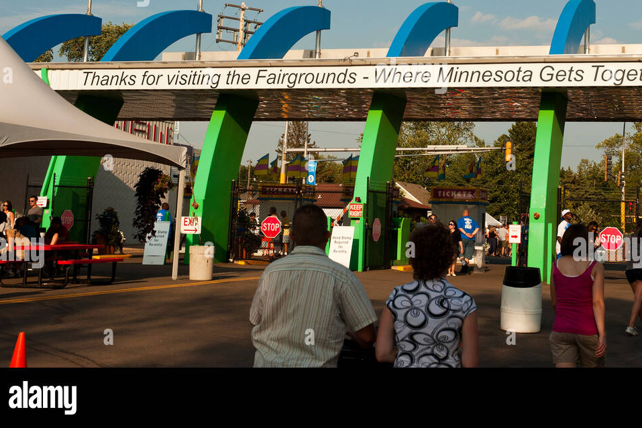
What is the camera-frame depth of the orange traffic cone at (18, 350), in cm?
633.2
